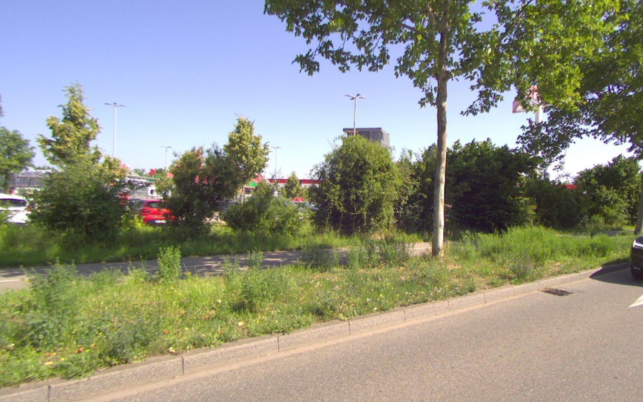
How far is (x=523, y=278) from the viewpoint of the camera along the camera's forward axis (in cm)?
785

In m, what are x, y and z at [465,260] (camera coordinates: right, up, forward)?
(3.32, -1.32, 9.45)

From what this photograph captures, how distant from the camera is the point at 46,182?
35.8ft

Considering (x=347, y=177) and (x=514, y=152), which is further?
(x=514, y=152)

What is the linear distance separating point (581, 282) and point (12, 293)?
32.8 ft

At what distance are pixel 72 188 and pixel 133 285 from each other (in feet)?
19.1

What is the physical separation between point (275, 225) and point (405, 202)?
6.53m

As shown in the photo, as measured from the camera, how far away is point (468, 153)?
22.8 meters

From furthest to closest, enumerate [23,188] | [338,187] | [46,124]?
[46,124]
[338,187]
[23,188]

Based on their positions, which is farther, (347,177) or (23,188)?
(347,177)

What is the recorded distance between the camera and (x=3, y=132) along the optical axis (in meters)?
45.3

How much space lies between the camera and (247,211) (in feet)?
49.1

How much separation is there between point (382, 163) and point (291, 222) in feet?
13.9

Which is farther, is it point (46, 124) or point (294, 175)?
point (294, 175)

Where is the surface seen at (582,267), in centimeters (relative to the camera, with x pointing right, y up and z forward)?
(618, -152, 958)

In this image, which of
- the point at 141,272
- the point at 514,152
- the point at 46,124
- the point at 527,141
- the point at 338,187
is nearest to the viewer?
the point at 141,272

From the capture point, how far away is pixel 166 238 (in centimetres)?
1271

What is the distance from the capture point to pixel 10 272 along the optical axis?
28.9 ft

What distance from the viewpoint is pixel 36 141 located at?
18031 millimetres

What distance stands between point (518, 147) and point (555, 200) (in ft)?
23.8

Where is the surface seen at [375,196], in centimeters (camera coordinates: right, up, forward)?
(211, 15, 1622)

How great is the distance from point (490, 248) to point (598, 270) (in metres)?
2.51

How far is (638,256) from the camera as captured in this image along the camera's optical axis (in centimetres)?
910
